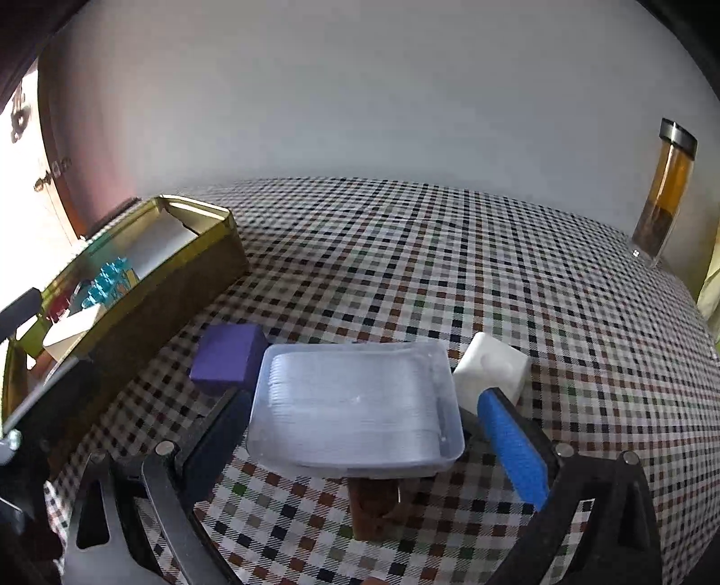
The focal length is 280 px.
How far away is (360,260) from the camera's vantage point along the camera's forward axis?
224 millimetres

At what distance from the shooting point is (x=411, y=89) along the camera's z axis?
0.263m

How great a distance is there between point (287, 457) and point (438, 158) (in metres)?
0.370

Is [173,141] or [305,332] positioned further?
[173,141]

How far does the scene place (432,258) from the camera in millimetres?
226

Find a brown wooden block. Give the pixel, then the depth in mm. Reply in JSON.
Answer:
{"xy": [374, 506], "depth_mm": 91}

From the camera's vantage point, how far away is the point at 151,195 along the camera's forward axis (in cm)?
47.4

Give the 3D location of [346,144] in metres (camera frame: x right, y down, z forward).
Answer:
(-0.026, -0.234, 0.340)

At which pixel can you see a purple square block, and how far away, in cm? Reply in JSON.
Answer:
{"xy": [228, 353], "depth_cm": 13.7}

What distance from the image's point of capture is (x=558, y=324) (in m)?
0.172

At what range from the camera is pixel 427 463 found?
0.085m

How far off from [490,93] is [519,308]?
0.899 feet

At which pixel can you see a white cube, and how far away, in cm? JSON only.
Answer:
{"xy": [491, 376], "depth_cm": 12.4}

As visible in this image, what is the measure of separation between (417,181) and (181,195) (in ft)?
1.379

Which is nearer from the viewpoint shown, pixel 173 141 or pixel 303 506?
pixel 303 506

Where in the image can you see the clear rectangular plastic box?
(356, 407)

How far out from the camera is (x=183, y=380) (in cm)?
14.7

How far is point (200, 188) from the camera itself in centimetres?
40.5

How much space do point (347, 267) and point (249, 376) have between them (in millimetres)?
119

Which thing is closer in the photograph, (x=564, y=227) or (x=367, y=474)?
(x=367, y=474)

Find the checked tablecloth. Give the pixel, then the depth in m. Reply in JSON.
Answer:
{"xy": [450, 279], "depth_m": 0.206}

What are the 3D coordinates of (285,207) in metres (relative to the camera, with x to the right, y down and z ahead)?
(-0.094, -0.123, 0.305)
